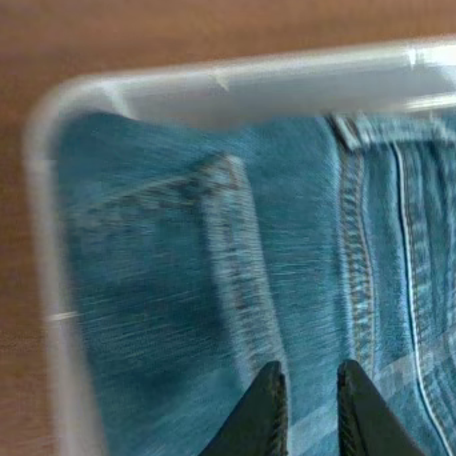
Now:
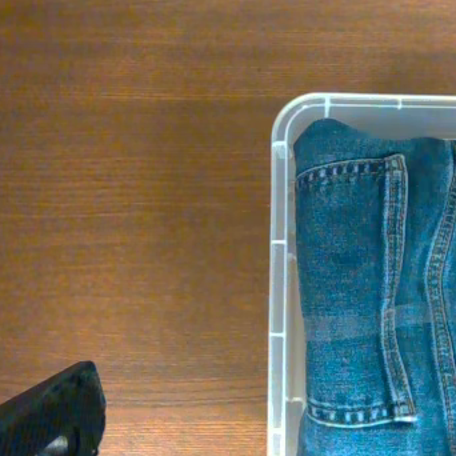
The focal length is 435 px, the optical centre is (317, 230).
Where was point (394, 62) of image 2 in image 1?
[250, 40]
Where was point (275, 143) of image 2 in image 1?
[33, 166]
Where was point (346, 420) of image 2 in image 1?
out of view
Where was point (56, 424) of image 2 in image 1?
on the gripper
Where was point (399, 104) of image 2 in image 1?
[220, 80]
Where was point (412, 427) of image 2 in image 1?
out of view
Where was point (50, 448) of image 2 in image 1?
on the gripper
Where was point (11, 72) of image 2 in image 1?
out of view
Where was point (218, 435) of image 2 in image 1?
out of view
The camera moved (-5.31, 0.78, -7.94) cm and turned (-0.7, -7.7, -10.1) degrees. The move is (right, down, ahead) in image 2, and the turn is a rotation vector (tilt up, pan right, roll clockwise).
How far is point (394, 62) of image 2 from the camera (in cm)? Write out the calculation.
Same point in image 1: (250, 40)
Lens distortion: small
Without the rotation = (250, 40) rotated by (0.7, 7.7, 10.1) degrees = (343, 31)
Shift in x = 343 - 394 = -51 px
Pixels from centre = 343 - 317 = 26 px
Depth = (focal length * move right - pixels from centre * move ahead) / shift = (435 * (-5.31) - 26 * (-7.94)) / (-51) = (-2309.85 - (-206.44)) / (-51) = -2103.41 / (-51) = 41.2 cm
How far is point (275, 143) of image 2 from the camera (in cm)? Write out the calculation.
Same point in image 1: (33, 166)
Lens distortion: small
Without the rotation = (33, 166) rotated by (0.7, 7.7, 10.1) degrees = (124, 125)
Shift in x = 124 - 275 = -151 px
Pixels from centre = 124 - 317 = -193 px
Depth = (focal length * move right - pixels from centre * move ahead) / shift = (435 * (-5.31) - (-193) * (-7.94)) / (-151) = (-2309.85 - 1532.42) / (-151) = -3842.27 / (-151) = 25.4 cm
